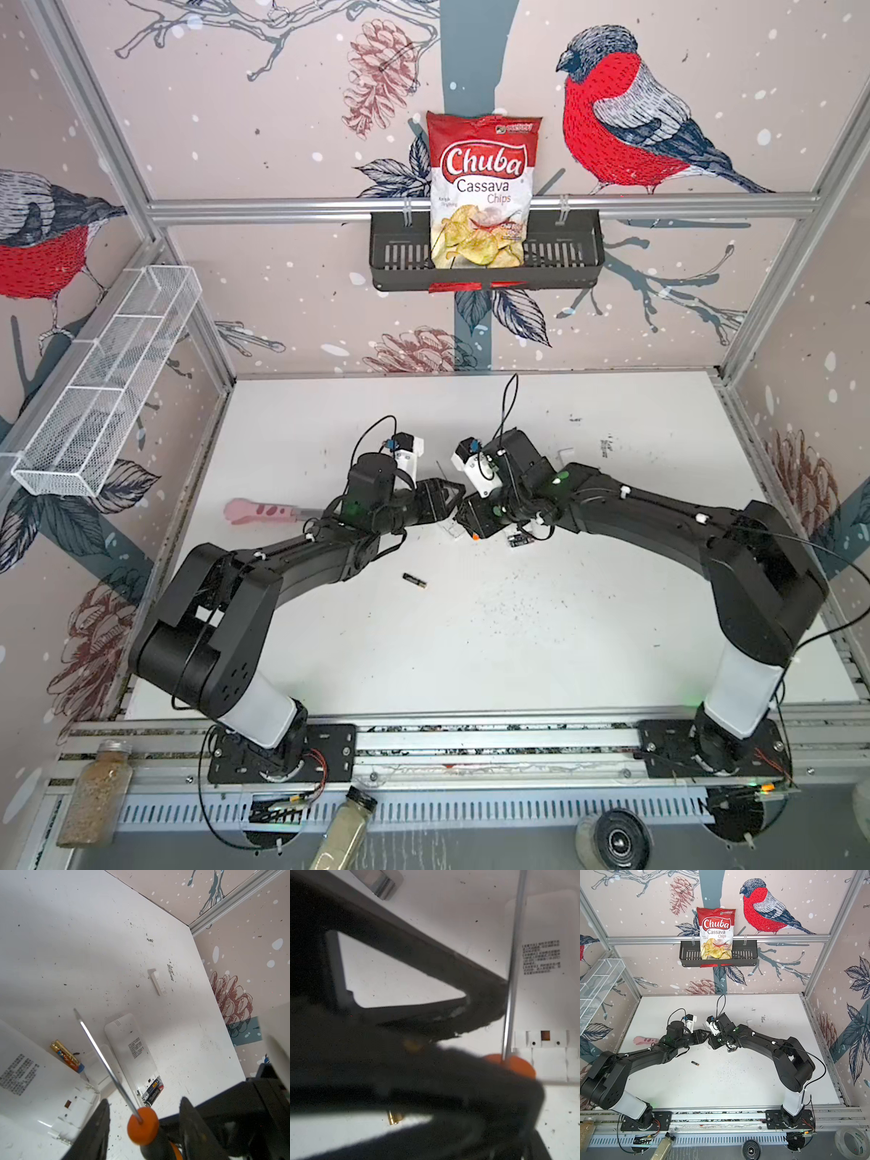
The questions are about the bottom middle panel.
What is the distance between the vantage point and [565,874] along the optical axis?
176mm

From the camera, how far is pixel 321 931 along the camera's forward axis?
8.5 centimetres

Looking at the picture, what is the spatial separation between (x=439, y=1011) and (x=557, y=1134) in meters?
0.130

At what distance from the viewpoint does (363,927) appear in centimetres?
8.2

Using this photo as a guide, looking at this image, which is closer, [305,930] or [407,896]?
[305,930]

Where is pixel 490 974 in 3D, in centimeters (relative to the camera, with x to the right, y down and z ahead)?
(1.9, -1.3, 8.6)

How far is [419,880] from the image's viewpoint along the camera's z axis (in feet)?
0.789

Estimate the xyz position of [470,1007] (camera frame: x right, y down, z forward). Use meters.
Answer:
(0.013, -0.003, 0.093)

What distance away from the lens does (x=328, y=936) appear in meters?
0.088

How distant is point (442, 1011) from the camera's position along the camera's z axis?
9.7cm

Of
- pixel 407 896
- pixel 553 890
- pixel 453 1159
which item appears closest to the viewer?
pixel 453 1159

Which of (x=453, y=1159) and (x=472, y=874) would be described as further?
(x=472, y=874)

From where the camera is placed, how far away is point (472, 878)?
21.5 cm

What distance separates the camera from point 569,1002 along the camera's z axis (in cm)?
15.4

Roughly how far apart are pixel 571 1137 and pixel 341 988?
0.526 feet

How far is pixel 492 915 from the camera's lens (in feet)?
0.665

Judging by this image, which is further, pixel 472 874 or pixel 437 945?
pixel 472 874

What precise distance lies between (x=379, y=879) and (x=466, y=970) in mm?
201

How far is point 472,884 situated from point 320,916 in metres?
0.166

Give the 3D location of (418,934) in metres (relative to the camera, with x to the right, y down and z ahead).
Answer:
(-0.005, -0.024, 0.084)

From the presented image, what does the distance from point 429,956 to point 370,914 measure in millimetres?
20

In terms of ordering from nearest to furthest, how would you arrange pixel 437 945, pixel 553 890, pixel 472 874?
1. pixel 437 945
2. pixel 553 890
3. pixel 472 874

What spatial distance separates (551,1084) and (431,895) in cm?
17.8
